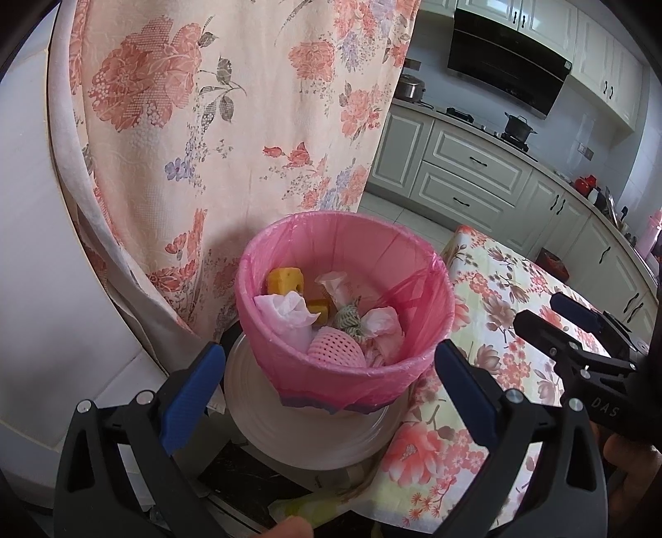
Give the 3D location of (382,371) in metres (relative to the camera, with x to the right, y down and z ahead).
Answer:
(0.042, 0.077, 0.187)

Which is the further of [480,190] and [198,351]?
[480,190]

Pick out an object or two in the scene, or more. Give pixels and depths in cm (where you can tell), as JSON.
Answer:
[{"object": "pink mesh ball", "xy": [337, 351]}, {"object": "floral curtain", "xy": [231, 116], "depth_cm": 22.8}, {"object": "wrapper", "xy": [337, 285], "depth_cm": 38.6}]

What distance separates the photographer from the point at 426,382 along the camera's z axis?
266 mm

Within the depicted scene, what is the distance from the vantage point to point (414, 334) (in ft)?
1.033

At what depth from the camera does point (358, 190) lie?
0.679m

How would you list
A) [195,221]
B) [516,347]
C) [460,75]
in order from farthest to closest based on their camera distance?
1. [460,75]
2. [516,347]
3. [195,221]

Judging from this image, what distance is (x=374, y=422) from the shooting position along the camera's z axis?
0.341 meters

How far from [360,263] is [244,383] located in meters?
0.264

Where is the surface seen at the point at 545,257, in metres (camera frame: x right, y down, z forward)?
(1.464, -0.104, 1.266)

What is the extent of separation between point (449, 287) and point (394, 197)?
171.0cm

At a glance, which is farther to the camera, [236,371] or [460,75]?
[460,75]

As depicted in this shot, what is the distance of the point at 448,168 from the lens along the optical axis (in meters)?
1.498

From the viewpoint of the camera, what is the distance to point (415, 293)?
1.080 feet

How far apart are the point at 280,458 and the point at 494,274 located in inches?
19.69

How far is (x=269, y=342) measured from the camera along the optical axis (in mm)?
192

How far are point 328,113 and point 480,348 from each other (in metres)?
0.423

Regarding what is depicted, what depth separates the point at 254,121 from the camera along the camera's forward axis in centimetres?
26.1
